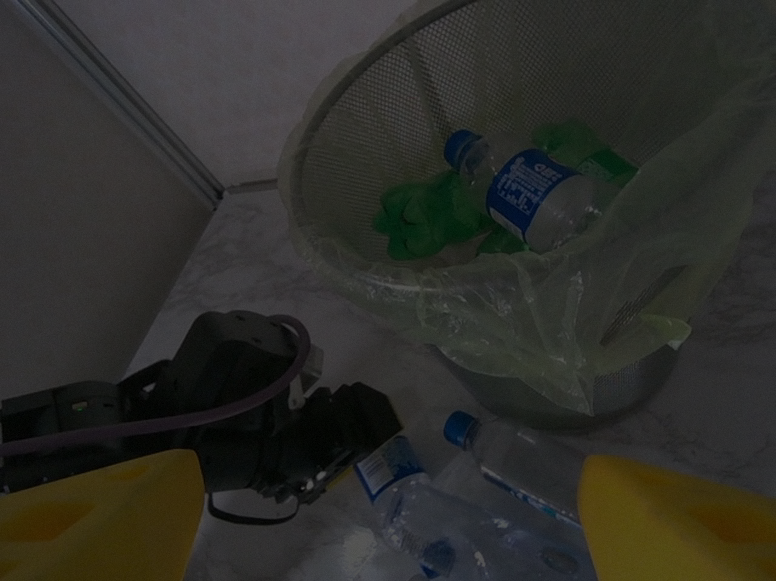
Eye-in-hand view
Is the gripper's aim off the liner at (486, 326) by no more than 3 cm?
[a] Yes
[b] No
[b]
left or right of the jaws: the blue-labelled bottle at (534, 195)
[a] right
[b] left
[a]
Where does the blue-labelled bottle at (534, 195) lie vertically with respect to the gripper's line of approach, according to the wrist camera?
up 0.3 cm
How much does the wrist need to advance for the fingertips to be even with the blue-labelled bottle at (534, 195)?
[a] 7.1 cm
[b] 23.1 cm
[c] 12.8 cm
[b]
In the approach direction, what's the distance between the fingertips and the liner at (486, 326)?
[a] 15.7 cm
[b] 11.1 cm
[b]
